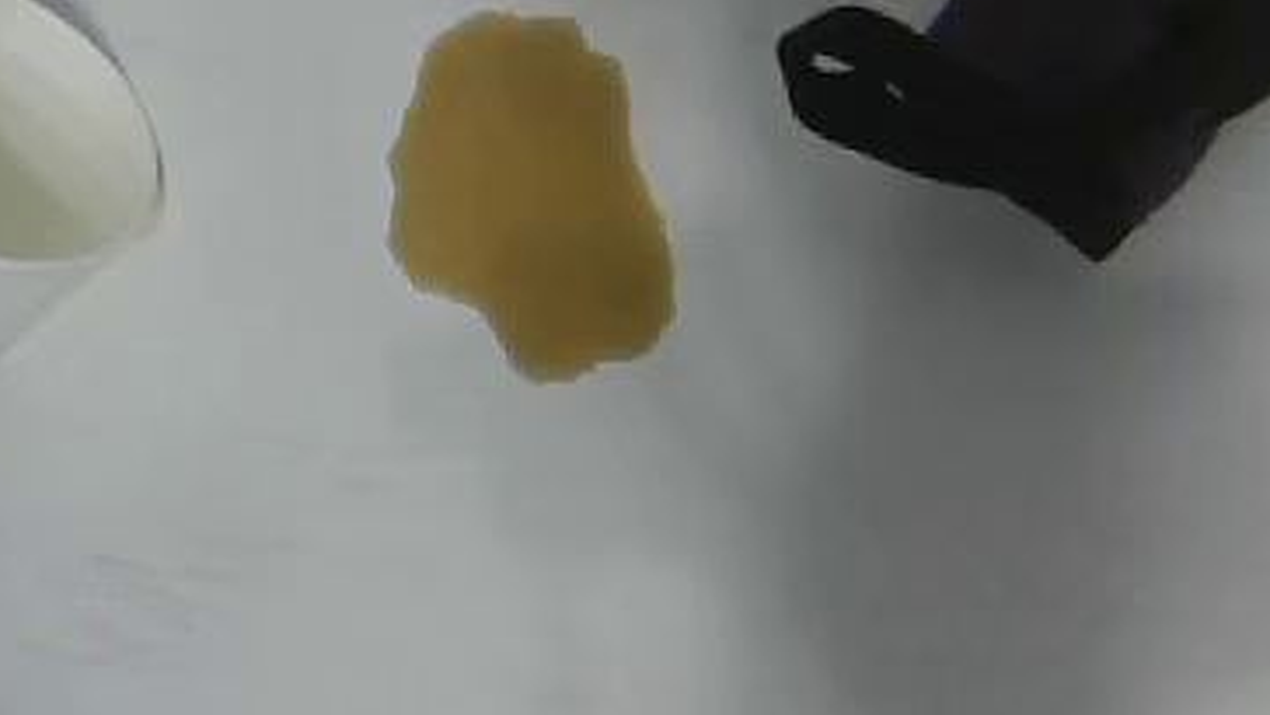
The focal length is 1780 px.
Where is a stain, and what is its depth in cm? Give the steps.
Pixel: (528, 221)
Endpoints: (470, 21), (566, 378)
Apparent span = sqrt((566 - 470)^2 + (378 - 21)^2) = 370 px
Actual span ≈ 7.0 cm
Depth = focal length * actual span / apparent span = 1780 * 7.0 / 370 = 33.7 cm
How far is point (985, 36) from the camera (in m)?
0.250
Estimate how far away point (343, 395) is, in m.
0.377
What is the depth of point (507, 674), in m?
0.363
